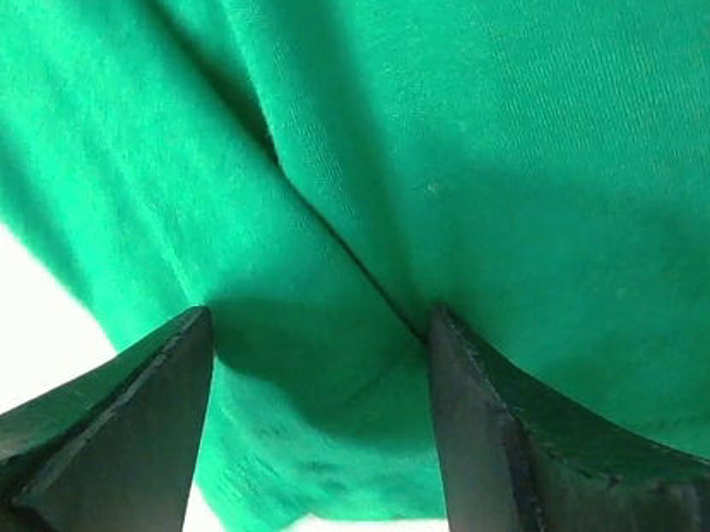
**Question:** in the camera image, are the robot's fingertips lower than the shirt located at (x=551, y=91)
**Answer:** yes

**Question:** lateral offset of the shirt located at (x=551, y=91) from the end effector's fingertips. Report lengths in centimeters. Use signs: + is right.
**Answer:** 4.0

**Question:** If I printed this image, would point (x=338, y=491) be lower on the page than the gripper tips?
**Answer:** yes

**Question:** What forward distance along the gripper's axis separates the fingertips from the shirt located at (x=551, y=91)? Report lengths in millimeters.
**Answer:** 10

